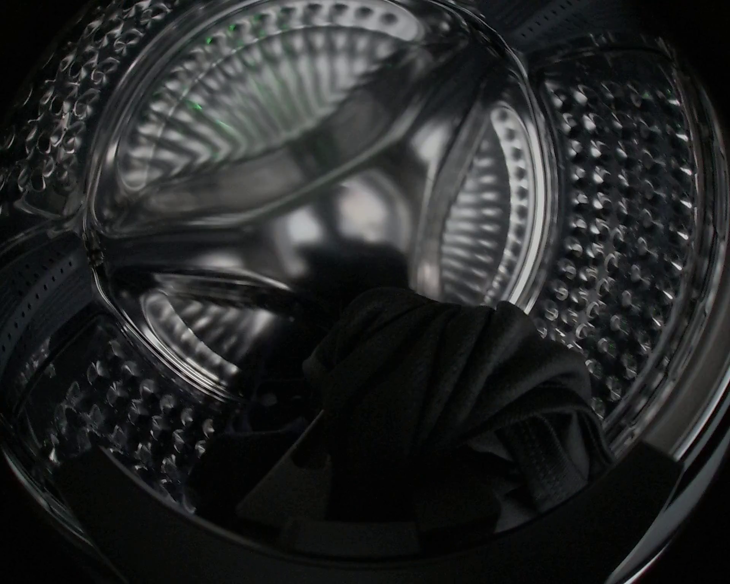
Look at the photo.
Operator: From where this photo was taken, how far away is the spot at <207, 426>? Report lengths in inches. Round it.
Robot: ~6 inches.
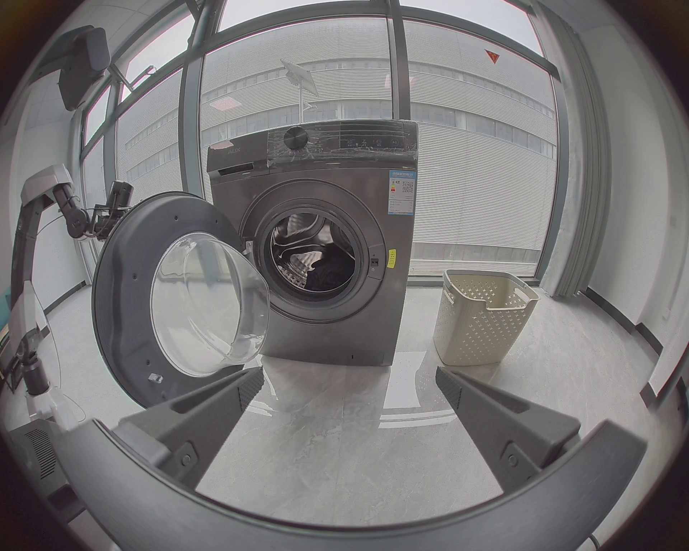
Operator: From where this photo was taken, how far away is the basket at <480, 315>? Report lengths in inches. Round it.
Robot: ~22 inches.
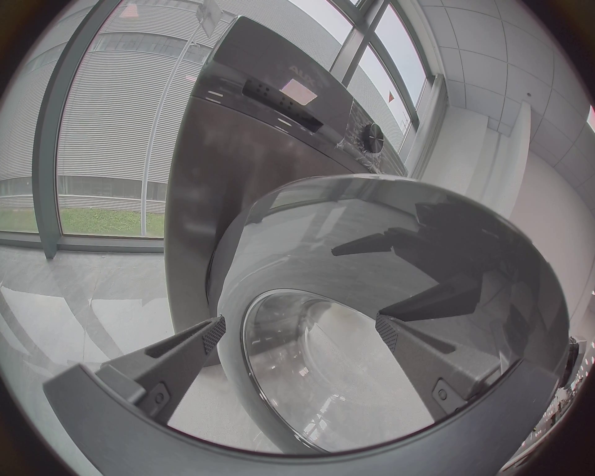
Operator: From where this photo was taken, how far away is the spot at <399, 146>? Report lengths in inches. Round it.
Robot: ~66 inches.
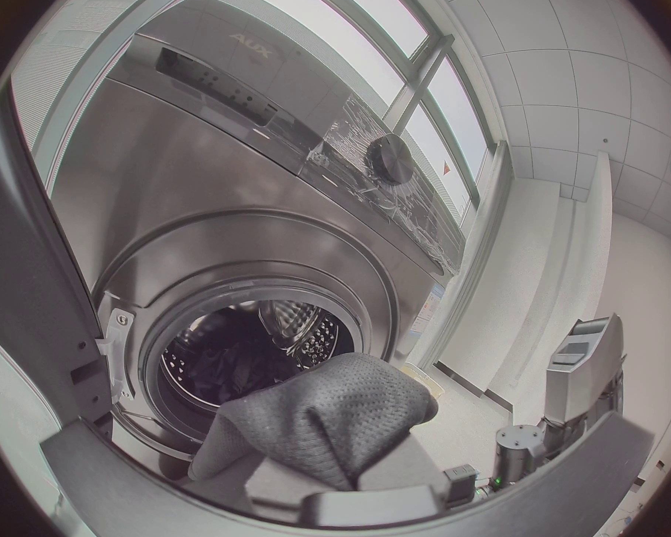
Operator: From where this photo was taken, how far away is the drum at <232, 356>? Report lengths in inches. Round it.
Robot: ~14 inches.
